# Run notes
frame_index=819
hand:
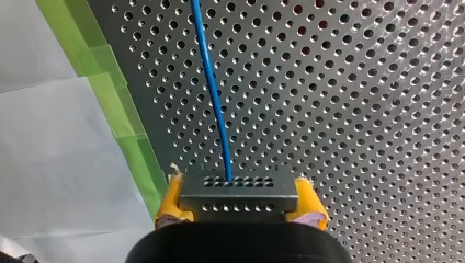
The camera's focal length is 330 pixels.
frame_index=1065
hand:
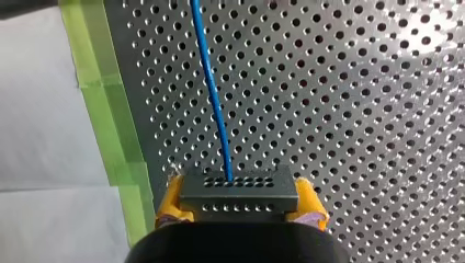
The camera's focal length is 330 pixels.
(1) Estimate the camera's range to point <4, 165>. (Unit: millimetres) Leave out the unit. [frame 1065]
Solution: 424
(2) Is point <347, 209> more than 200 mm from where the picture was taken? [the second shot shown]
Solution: Yes
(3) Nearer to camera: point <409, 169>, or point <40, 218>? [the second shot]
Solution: point <409, 169>
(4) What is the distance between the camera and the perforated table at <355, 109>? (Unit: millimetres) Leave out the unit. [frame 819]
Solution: 367
